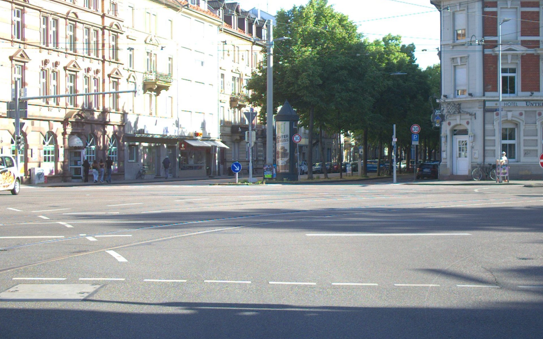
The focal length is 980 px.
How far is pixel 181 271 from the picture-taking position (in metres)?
11.8

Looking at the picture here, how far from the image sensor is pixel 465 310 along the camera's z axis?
9275 millimetres

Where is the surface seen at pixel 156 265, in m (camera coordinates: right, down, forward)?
(-1.46, 1.21, 12.43)

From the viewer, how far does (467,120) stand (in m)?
58.6

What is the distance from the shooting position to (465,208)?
24420 millimetres

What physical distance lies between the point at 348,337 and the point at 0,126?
176ft

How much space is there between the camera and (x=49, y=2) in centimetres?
6457

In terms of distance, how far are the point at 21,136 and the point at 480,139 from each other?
28.2 metres

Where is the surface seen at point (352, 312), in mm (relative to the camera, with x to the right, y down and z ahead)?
(752, 1329, 9112)

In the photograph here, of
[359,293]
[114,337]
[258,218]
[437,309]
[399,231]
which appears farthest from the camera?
[258,218]

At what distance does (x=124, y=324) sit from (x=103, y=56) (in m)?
65.3

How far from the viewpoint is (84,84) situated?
228 feet

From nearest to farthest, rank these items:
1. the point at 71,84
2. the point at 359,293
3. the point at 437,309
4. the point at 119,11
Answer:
the point at 437,309 < the point at 359,293 < the point at 71,84 < the point at 119,11

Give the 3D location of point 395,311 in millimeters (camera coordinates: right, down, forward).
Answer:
(1177, 1334, 9245)

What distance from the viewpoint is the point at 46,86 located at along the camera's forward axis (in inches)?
2515

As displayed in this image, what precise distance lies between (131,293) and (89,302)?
30.6 inches

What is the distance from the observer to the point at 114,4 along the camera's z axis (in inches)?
2902

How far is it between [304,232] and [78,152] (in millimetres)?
54240

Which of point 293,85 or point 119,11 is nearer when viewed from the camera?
point 293,85

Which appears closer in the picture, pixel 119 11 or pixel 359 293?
pixel 359 293

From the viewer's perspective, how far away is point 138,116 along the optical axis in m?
77.4

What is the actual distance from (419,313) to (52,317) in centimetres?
334

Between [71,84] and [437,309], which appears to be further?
[71,84]
